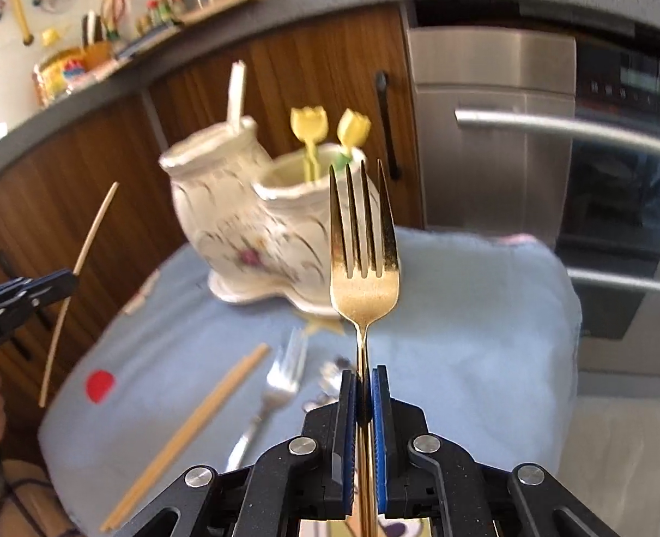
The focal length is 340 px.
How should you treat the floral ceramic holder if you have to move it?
Gently, keeping it upright

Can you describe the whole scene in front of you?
A table covered with a blue cloth stands in a kitchen with wooden cabinets and a stainless steel appliance behind it. On the cloth are a cream ceramic holder with floral decoration, a silver fork and a wooden stick. In the foreground, black gripper jaws hold a gold fork upright, and another black gripper at the left holds a thin stick.

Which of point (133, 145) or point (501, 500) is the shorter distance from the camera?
That's point (501, 500).

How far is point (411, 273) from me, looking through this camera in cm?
Approximately 28.5 cm.

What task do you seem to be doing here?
Sorting utensils, perhaps into a holder

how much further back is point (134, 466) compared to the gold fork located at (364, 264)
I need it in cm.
5.2 cm behind.

